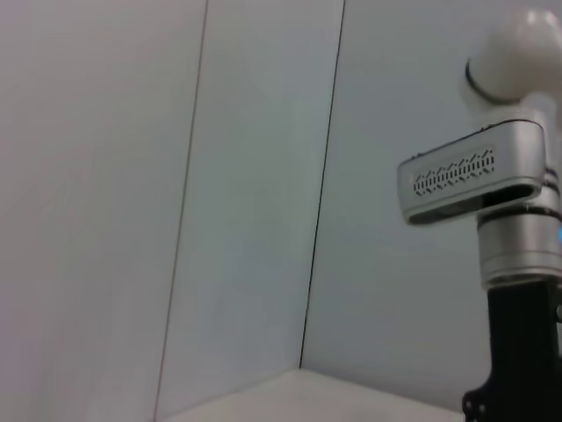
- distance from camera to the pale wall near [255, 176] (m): 0.782
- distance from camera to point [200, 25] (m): 0.634
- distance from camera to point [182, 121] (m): 0.623
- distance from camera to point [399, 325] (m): 0.908
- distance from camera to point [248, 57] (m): 0.733
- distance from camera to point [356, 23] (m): 0.982
